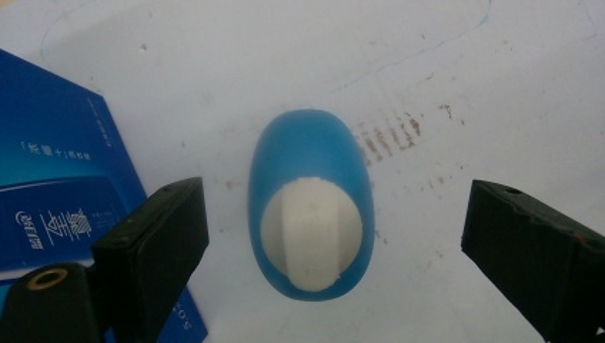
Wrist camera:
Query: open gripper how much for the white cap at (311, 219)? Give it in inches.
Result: 1.3
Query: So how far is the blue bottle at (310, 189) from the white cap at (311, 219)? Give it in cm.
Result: 1.1
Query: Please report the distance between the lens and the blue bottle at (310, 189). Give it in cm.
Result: 10.0
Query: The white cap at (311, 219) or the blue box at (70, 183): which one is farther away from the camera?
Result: blue box
